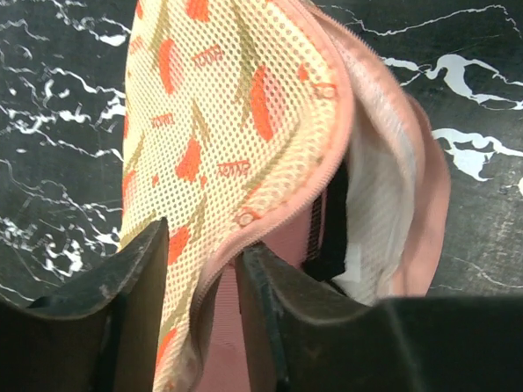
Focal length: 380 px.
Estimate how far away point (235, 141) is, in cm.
15.2
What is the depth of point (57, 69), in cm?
33.1
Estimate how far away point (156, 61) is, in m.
0.184
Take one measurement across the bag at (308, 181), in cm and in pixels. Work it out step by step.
True span ≈ 17.2 cm
Opposite edges: (123, 181), (448, 181)
Apparent span = 448 - 123 = 325 px
